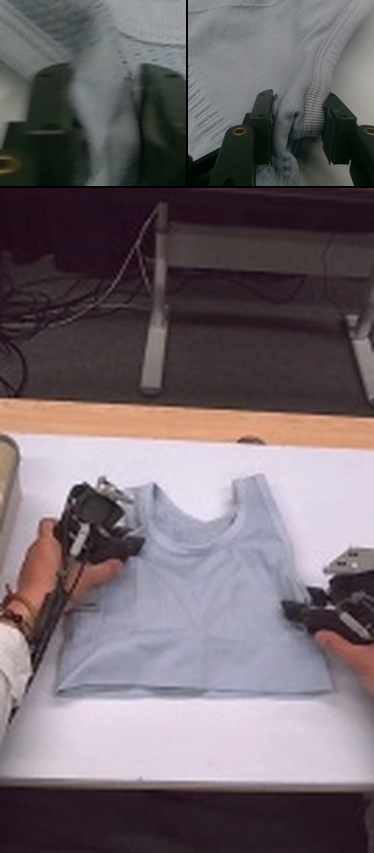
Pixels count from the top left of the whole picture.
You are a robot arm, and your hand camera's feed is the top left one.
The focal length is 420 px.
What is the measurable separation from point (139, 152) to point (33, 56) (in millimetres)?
36

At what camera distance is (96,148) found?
0.094m

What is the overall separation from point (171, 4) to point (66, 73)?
46 mm

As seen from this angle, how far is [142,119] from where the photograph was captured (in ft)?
0.311

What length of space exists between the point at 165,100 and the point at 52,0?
39 millimetres

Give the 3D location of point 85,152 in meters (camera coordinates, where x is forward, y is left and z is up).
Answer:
(0.094, 0.002, -0.014)

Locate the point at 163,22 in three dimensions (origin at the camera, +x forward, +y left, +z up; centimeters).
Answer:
(12.3, -2.0, 2.0)

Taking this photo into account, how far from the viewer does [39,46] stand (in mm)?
106

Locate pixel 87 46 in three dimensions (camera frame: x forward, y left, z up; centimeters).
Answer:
(10.7, 0.2, 1.2)

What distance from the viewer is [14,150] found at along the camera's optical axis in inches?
2.97

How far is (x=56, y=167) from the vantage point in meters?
0.080

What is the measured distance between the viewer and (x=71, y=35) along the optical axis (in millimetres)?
108

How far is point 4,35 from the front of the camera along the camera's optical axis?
0.342 feet

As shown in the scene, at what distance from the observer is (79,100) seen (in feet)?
0.325

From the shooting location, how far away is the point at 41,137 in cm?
7.9
